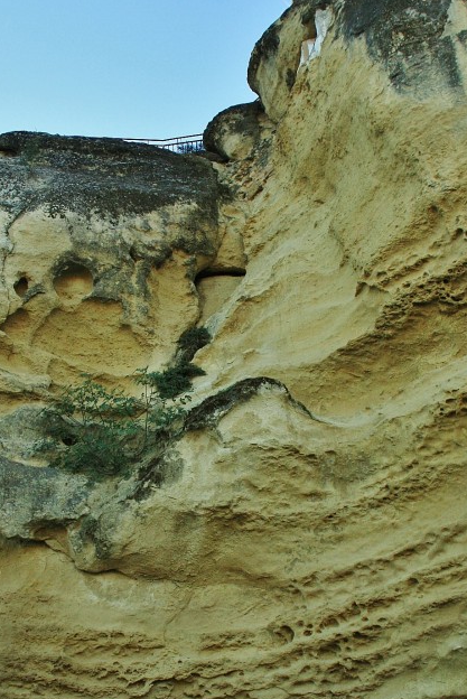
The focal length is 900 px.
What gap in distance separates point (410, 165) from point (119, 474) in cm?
384

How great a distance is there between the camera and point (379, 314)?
8.24 metres

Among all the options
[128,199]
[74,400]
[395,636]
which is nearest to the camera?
[395,636]

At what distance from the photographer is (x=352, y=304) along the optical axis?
28.6 ft

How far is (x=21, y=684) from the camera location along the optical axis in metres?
7.22

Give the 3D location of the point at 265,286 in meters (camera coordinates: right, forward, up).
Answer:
(0.34, 9.70, 0.67)

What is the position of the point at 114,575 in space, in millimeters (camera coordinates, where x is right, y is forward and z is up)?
(-1020, 7576, -1939)

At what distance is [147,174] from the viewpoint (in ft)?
37.0

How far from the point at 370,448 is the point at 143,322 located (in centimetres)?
340

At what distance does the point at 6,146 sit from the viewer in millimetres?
11395

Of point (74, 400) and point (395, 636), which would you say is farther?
point (74, 400)

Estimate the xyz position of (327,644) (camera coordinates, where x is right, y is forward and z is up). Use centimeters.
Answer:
(76, 710, -237)

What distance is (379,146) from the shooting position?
8.70 m

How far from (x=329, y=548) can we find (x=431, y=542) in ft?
2.71

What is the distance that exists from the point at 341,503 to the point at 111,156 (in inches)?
240

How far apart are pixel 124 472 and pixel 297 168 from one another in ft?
13.8

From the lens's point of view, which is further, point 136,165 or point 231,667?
point 136,165

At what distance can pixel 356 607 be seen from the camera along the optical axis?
23.4 feet

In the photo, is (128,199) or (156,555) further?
(128,199)

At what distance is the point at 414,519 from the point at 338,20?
211 inches

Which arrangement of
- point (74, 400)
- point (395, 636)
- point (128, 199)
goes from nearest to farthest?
point (395, 636)
point (74, 400)
point (128, 199)

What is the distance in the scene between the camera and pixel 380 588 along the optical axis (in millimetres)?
7104

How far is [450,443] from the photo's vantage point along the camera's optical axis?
7270 mm
